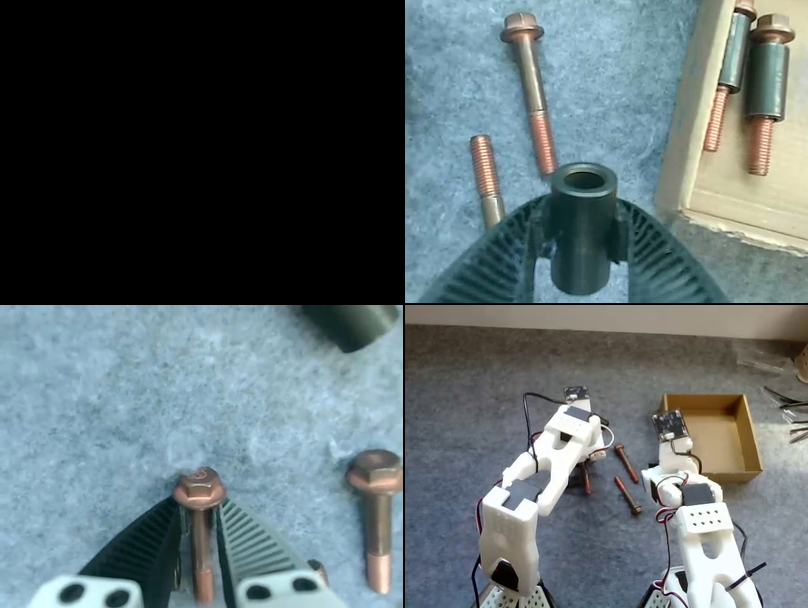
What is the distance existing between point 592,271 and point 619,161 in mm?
79

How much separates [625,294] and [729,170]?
76mm

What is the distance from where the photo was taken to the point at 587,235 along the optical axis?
4.45 inches

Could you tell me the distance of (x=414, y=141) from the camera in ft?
0.610

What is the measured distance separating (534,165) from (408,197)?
0.059m

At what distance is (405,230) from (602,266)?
0.109 m

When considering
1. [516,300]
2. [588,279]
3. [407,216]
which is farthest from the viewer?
[407,216]

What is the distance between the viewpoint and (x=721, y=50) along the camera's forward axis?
0.475ft

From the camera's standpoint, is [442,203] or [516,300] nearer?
[516,300]

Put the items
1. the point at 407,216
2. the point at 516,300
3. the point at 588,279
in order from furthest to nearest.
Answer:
the point at 407,216 → the point at 588,279 → the point at 516,300

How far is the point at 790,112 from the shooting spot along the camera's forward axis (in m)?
0.198

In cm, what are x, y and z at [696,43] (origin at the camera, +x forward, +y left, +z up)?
(18.0, -4.1, 4.9)

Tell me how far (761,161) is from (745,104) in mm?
28

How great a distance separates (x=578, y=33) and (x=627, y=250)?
0.120 meters

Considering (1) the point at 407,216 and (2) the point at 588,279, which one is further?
(1) the point at 407,216

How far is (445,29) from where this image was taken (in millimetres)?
191

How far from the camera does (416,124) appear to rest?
0.187 m

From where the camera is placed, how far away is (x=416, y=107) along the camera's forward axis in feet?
0.615

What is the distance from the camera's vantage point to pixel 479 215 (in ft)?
0.605

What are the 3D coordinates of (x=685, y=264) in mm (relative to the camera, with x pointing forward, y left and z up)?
(96, -19, -27)

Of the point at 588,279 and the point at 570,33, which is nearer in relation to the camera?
the point at 588,279

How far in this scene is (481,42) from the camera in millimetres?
192

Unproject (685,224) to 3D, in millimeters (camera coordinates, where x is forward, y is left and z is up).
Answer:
(191, -37, -34)
